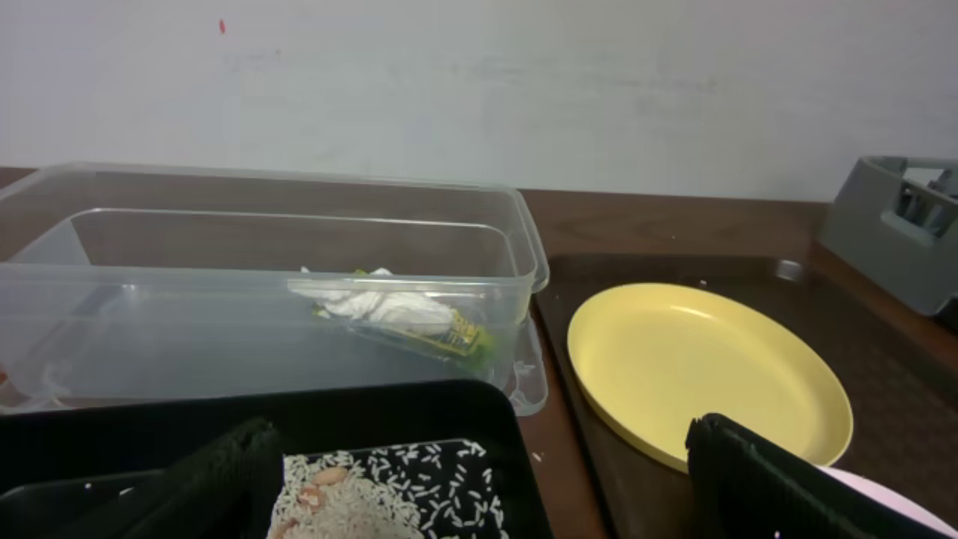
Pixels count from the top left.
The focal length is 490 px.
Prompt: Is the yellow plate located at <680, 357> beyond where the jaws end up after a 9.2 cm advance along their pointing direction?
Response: yep

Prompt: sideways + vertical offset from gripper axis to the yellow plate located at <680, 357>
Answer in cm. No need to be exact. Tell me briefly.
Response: Move 15 cm right and 14 cm down.

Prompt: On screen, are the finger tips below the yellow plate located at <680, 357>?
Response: Yep.

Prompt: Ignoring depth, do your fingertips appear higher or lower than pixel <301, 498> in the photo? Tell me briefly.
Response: The fingertips are higher in the photo.

